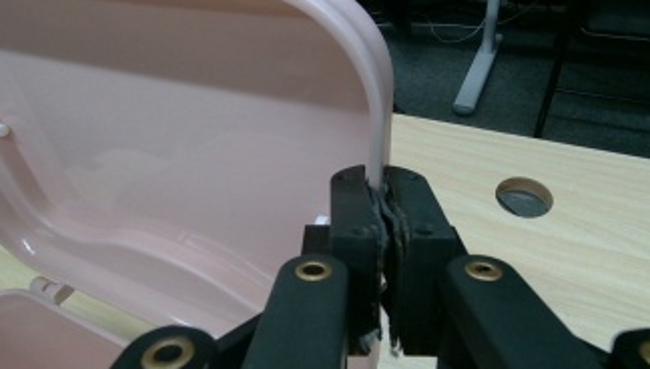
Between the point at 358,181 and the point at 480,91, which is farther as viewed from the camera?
the point at 480,91

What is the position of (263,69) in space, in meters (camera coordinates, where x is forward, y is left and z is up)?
(0.121, 0.017, 0.032)

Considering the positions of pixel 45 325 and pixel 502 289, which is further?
pixel 45 325

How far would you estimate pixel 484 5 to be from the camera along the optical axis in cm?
194.8

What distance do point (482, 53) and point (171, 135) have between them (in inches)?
65.73

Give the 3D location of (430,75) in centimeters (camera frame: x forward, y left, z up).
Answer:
(164.3, -40.2, 41.8)

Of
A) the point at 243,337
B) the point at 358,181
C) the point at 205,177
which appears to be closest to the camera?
the point at 243,337

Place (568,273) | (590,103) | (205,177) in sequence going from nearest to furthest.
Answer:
(205,177) < (568,273) < (590,103)

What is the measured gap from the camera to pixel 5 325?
0.24 meters

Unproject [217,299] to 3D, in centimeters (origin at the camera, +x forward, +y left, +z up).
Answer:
(20.2, 4.9, -5.3)

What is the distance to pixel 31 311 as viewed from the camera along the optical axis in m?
0.24

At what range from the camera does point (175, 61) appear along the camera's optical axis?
141mm

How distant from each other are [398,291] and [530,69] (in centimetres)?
175.0

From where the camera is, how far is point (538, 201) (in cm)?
40.4

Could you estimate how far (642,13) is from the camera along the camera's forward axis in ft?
3.20

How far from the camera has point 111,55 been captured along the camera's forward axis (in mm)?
156

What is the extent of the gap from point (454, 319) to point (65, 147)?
0.19 meters

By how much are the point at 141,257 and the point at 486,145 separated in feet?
1.18

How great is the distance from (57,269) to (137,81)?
0.12 meters

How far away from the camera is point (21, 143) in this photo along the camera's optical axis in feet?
0.68

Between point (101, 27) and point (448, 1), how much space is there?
2.13m

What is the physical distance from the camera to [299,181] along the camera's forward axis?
0.14m
